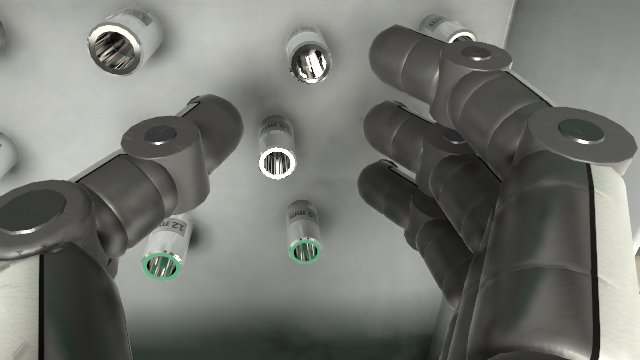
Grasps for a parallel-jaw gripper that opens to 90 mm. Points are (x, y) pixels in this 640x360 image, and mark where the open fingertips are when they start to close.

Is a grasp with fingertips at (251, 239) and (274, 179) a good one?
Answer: No

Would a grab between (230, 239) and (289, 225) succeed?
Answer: No

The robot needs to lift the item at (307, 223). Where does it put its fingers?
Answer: [[267, 224], [337, 216]]

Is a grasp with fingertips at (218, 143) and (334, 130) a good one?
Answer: Yes

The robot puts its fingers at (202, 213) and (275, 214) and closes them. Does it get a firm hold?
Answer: No

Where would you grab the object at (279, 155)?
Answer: [[236, 138], [316, 136]]

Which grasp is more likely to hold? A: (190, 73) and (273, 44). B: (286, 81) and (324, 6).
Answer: B

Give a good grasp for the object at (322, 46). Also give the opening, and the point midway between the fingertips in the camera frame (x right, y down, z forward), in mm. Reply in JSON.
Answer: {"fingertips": [[263, 60], [348, 34]], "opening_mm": 41, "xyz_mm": [-7, -61, 198]}

